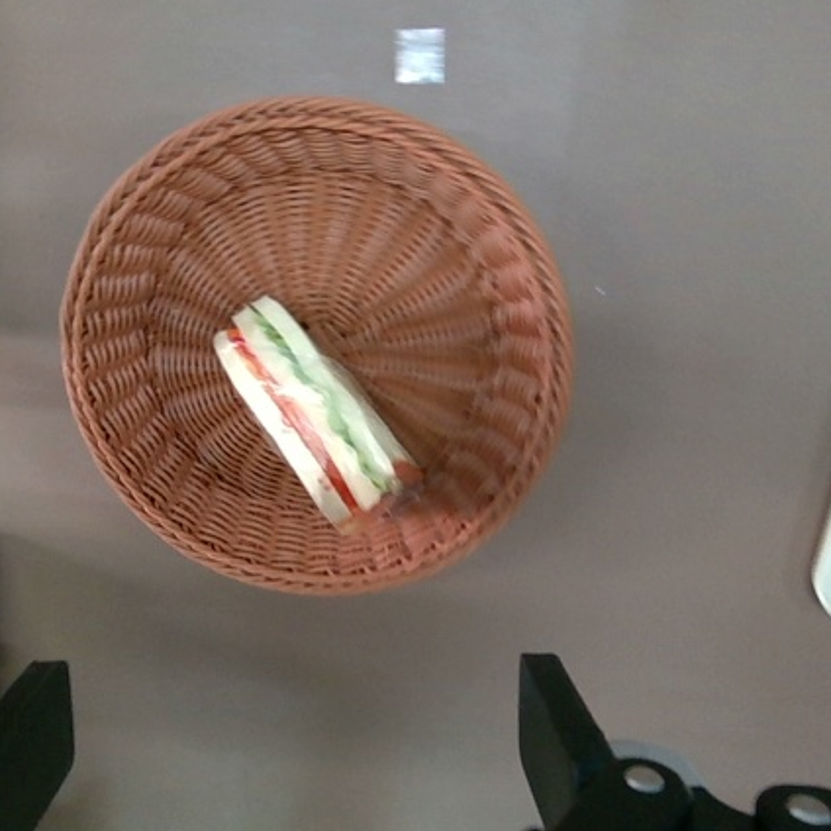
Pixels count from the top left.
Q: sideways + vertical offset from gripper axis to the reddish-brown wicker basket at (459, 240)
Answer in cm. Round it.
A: right 8 cm, up 9 cm
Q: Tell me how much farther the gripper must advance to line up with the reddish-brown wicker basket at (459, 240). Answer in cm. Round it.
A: 31 cm
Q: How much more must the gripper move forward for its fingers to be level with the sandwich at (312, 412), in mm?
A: 251 mm
